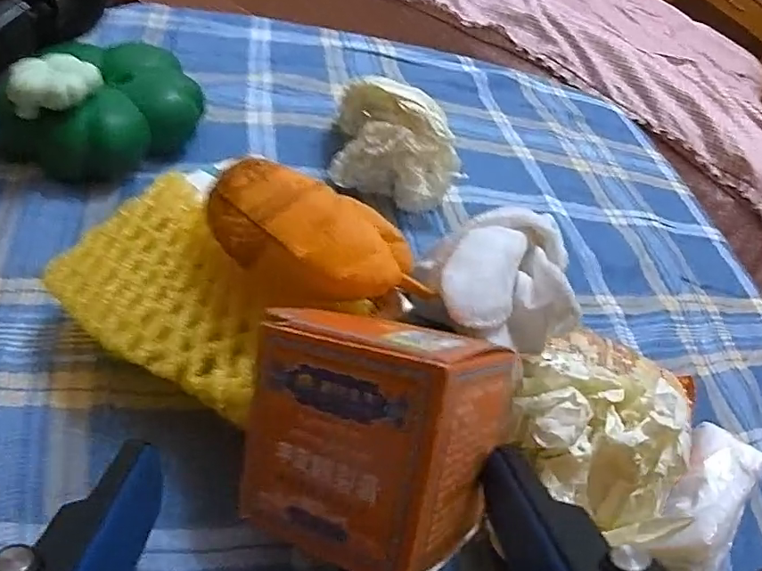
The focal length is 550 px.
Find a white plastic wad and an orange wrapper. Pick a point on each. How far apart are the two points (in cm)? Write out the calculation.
White plastic wad: pixel (712, 502), depth: about 14.1 cm
Orange wrapper: pixel (307, 226), depth: about 13.3 cm
Gap across the image: about 15.9 cm
Depth gap = 14.1 - 13.3 = 0.8 cm
Straight-line distance = sqrt(gap across the image^2 + depth gap^2) = sqrt(15.9^2 + 0.8^2) = 15.9 cm
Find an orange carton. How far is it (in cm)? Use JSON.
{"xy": [373, 444], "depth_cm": 10.0}
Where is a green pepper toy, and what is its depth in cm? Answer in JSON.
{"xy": [102, 110], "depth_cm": 19.2}
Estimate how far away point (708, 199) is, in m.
0.648
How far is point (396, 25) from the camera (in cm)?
82.0
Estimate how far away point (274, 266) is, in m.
0.133
